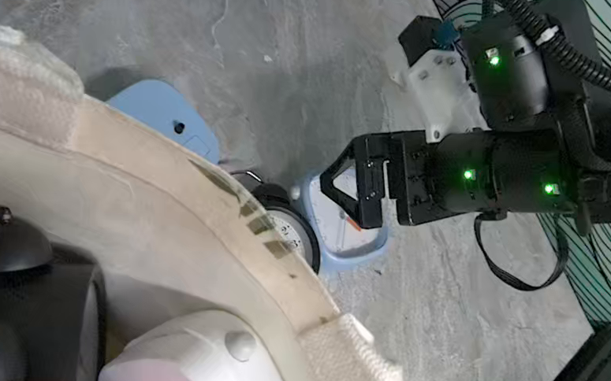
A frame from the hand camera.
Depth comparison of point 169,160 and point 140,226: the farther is point 140,226.
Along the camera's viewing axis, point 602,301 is 749 mm out.
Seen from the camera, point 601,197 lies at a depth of 298 mm.
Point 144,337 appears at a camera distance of 245 mm.
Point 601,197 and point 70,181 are 278 mm apart.
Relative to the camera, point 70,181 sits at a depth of 217 mm.
